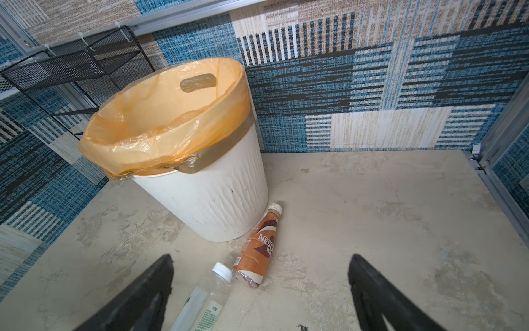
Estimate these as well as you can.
Operator: How wide is the orange-label bottle where the fingers would close on it? No need to be exact. Spell it out.
Robot: five centimetres
Operator: Please, the length of the orange-label bottle? No need to be exact. Spell it out.
Robot: sixteen centimetres
Operator: How far is the white ribbed bin seen at (217, 199) to the orange-label bottle seen at (252, 261)? No need to be exact. Spell it out.
Robot: twelve centimetres
Operator: What's the distance from my viewpoint to the white cap seen at (221, 269)? No need to be exact. Spell it out.
Robot: thirty-four centimetres
Operator: please estimate depth for the orange-label bottle
No need to be exact. Spell it out.
Robot: thirty-three centimetres
